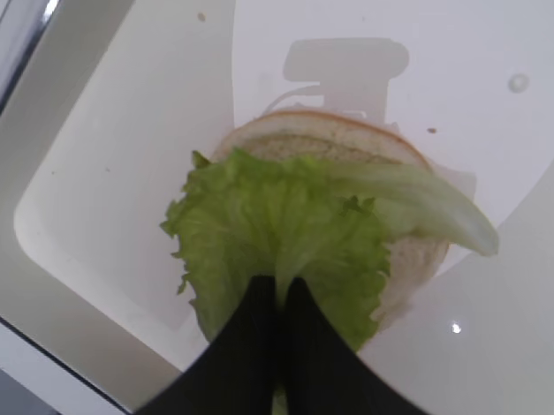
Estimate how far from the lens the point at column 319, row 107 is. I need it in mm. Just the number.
148
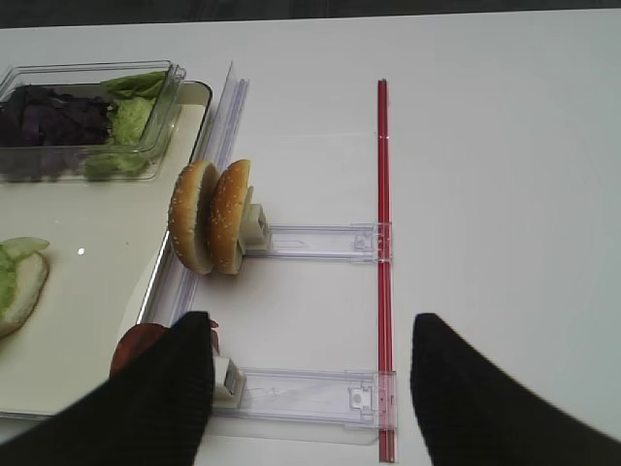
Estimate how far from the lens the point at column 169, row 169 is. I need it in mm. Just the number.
486
